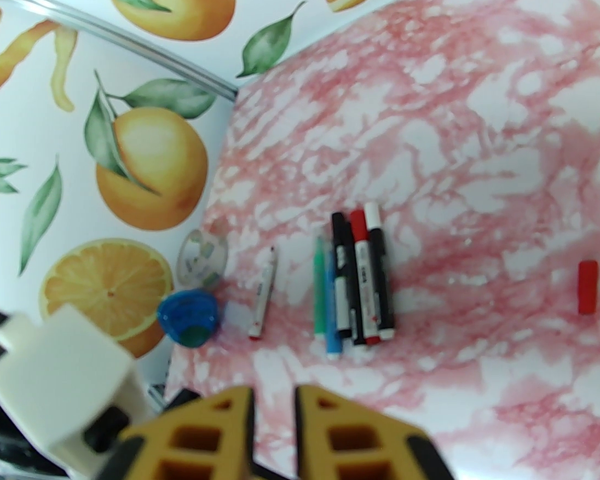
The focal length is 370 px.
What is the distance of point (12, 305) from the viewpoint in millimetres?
536

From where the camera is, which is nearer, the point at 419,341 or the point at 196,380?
the point at 419,341

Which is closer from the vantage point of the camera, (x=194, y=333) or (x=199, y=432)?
(x=199, y=432)

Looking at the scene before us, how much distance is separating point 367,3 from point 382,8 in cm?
4.1

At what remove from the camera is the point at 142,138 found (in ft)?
2.368

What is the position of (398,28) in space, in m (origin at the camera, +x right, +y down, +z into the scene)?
(0.144, -0.294, 0.435)

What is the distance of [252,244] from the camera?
56.0cm

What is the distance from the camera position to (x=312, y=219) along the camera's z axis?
0.469m

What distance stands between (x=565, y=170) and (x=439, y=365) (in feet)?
0.649

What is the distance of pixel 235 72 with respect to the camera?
0.783 meters

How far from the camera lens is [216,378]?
1.741ft

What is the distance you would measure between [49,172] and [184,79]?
1.278ft

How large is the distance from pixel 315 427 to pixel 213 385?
1.702 ft

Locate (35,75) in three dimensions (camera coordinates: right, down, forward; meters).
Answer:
(-0.551, -0.343, 0.547)

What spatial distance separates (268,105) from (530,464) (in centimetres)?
67.4

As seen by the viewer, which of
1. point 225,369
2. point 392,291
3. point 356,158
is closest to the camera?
point 392,291

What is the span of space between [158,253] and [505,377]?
0.695 metres

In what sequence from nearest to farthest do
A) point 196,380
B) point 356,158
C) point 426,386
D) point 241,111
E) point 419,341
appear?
point 426,386 → point 419,341 → point 356,158 → point 196,380 → point 241,111

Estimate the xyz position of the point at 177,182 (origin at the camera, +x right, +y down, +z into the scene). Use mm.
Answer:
(-272, -127, 774)

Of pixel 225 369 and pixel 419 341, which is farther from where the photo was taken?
pixel 225 369

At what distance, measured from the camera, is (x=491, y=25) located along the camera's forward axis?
1.032ft

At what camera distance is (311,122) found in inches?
20.90

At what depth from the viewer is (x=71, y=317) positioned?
0.282 feet
